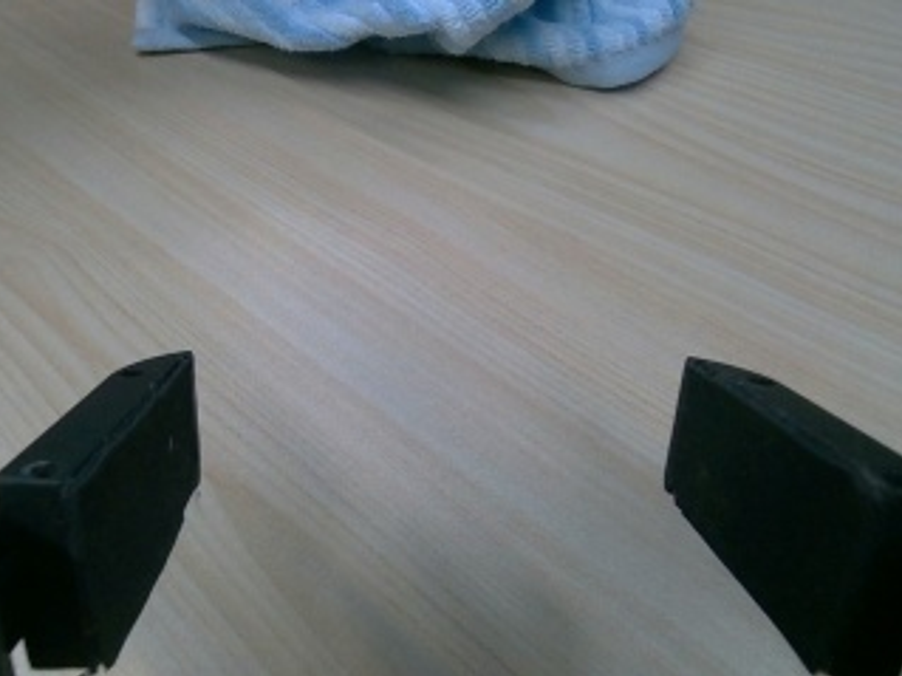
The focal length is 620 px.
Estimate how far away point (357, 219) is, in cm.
19.5
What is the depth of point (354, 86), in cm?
23.8
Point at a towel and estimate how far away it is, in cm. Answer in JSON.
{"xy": [600, 43], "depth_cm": 22.0}
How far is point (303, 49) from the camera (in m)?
0.232
